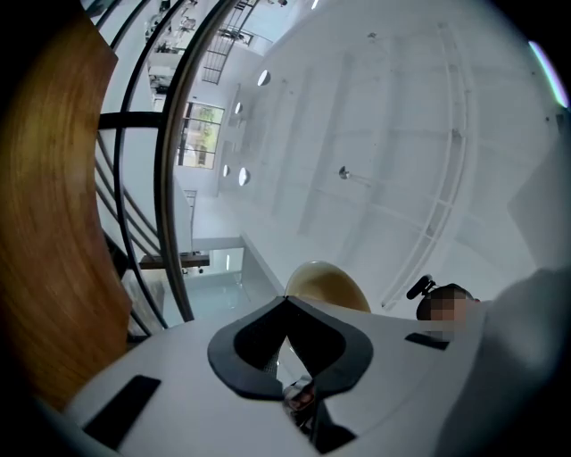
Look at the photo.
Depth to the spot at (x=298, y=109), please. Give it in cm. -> about 354.6cm
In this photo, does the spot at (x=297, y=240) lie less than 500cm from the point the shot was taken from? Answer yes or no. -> yes
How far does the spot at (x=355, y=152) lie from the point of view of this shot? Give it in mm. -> about 2385mm
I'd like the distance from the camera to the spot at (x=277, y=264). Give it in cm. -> about 237.5cm
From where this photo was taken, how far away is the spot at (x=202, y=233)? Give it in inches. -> about 121.2in
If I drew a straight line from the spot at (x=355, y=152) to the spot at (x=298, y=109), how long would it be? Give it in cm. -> about 279.7cm
